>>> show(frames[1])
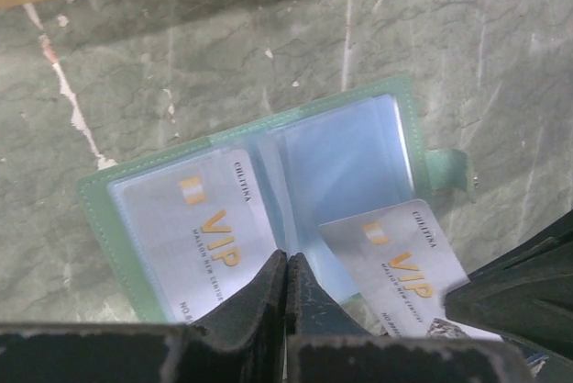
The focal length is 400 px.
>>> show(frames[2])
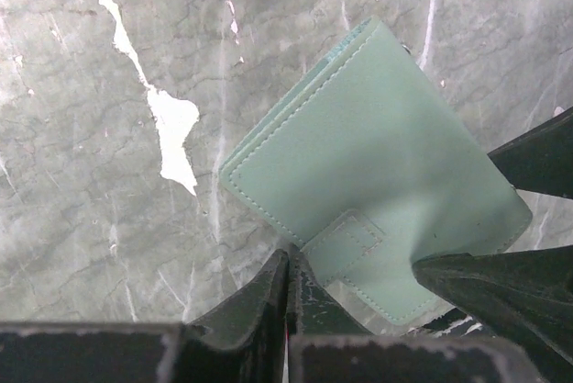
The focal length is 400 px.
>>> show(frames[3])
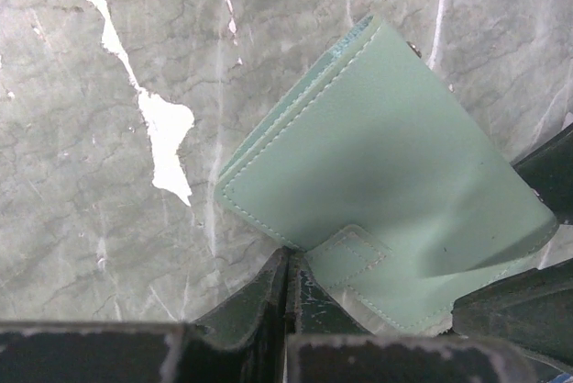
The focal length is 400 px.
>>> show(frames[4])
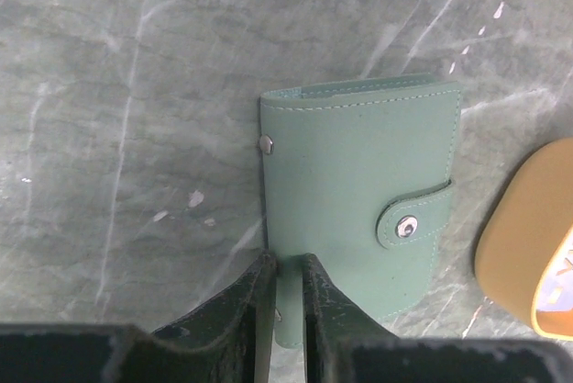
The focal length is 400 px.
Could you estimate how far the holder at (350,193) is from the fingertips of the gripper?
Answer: About 3.4 centimetres
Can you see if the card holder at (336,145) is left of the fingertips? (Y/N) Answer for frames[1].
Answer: N
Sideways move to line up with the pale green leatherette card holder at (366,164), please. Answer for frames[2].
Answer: Right 2.7 centimetres
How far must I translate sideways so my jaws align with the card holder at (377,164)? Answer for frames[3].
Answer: Right 2.8 centimetres
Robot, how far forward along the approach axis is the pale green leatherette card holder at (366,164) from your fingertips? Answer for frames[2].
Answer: About 1.9 centimetres
